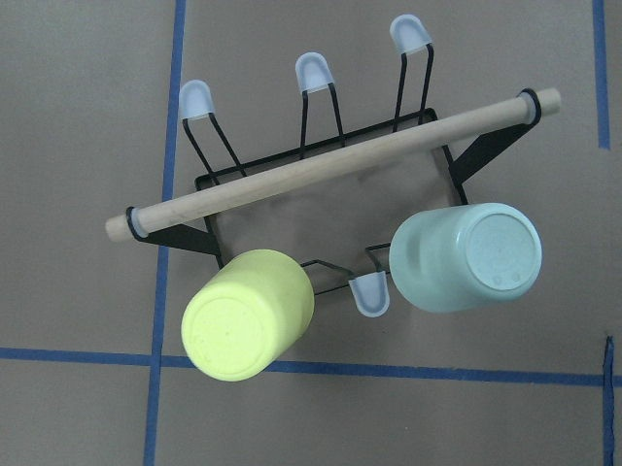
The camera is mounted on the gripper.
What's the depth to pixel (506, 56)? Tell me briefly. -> It's 425 mm away.
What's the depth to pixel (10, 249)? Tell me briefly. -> It's 429 mm away.
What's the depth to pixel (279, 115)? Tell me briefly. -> It's 428 mm away.
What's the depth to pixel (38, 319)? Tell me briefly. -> It's 421 mm away.
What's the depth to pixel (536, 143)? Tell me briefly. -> It's 417 mm away.
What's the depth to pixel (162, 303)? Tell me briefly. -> It's 417 mm away.
